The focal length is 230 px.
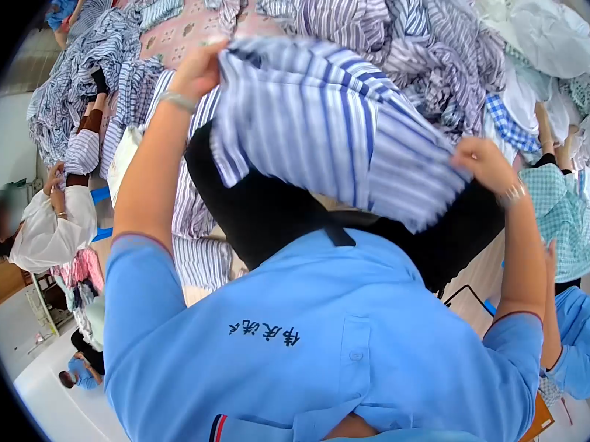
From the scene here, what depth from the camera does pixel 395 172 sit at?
302 millimetres

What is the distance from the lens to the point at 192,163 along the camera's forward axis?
0.365m

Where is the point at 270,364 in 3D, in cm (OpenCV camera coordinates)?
(-2.2, 11.3, 15.2)

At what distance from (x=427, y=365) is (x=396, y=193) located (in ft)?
0.810

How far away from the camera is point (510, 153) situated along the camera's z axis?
1.730 ft

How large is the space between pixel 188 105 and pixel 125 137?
74.4 cm

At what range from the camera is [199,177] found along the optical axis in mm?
378

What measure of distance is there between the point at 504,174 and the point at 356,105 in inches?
9.11

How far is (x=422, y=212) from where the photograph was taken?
1.069 ft

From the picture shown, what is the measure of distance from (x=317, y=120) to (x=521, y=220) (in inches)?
12.37

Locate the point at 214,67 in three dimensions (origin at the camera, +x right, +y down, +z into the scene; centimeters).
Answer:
(-14.3, -25.5, 29.8)

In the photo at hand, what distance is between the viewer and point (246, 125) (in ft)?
0.946

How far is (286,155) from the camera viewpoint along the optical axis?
0.993ft

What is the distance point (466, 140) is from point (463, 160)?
31 millimetres

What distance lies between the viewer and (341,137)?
0.907ft

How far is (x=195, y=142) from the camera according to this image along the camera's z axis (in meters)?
0.350

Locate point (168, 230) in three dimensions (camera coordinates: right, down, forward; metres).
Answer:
(-0.171, 0.013, 0.271)
